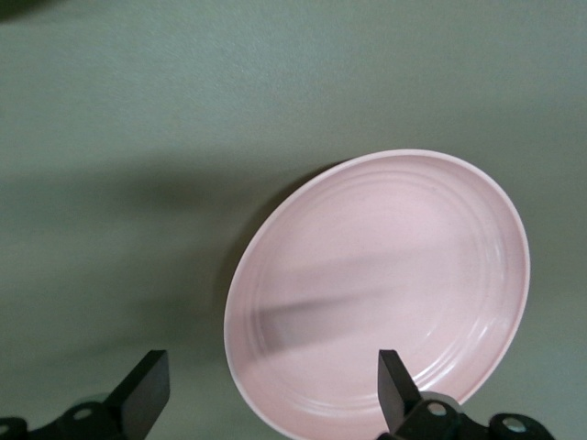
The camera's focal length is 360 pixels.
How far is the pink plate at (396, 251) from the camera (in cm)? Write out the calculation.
True span ≈ 19.2 cm
Edge pixels: (227, 355), (524, 232)
Span in pixels = sqrt((524 - 227)^2 + (355 - 232)^2) = 321 px
Distance from the camera = focal length * true span / span in pixels = 360 * 19.2 / 321 = 21.5 cm
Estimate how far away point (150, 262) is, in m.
0.193
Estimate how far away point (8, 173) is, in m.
0.166
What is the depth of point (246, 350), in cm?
20.2
